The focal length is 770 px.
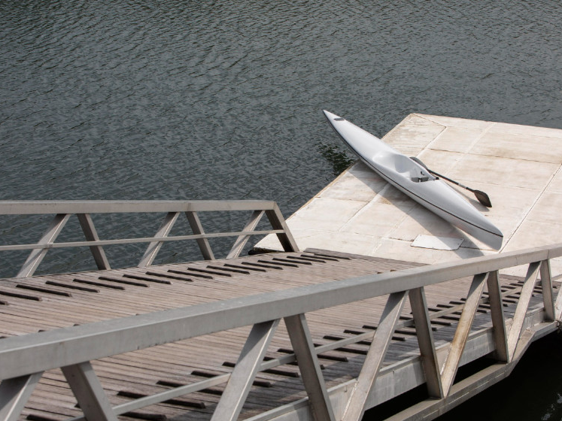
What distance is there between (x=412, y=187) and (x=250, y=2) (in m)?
21.3

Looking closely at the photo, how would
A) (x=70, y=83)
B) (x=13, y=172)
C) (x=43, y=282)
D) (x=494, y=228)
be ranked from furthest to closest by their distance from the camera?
(x=70, y=83) → (x=13, y=172) → (x=494, y=228) → (x=43, y=282)

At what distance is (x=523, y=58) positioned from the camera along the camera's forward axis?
29096mm

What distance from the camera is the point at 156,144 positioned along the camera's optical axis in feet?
68.1

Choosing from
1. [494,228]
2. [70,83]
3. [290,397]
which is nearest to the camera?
[290,397]

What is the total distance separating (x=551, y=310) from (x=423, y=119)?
1382 centimetres

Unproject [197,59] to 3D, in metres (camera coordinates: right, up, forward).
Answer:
(-3.02, 5.44, 27.76)

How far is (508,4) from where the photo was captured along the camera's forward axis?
36074mm

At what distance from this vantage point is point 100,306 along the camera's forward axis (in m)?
6.77

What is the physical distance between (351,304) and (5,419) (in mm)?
5891

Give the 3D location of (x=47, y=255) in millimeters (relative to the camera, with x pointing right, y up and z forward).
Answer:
(-4670, -912, 15300)

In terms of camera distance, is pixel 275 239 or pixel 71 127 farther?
pixel 71 127

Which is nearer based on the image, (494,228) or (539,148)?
(494,228)

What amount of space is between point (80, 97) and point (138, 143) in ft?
14.0

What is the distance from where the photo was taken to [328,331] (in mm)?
6757

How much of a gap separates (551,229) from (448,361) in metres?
9.69

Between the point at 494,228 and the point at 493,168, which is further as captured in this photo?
the point at 493,168

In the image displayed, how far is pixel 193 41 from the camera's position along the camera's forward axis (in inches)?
1167

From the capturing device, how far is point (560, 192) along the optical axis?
56.1 ft

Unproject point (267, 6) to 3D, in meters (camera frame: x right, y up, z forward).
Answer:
(-0.62, 9.28, 35.06)

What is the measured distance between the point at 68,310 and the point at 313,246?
8.68 m

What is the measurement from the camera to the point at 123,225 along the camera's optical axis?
16486mm

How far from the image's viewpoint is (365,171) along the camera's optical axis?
61.3 feet
